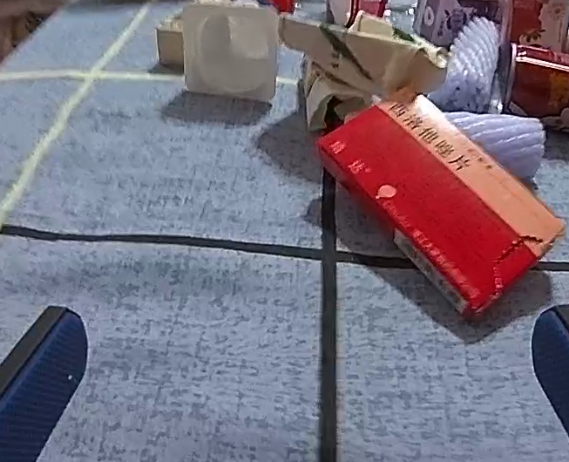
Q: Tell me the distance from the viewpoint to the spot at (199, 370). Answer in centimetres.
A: Roughly 19.8 centimetres from the viewpoint.
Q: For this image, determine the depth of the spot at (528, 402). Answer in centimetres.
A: It's 18.5 centimetres away.
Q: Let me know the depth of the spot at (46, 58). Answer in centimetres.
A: Depth: 37.2 centimetres.
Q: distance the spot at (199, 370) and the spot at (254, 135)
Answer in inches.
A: I get 6.0 inches.
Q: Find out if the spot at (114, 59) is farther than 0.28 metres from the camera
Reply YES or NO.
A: YES
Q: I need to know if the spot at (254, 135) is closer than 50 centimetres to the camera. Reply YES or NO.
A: YES
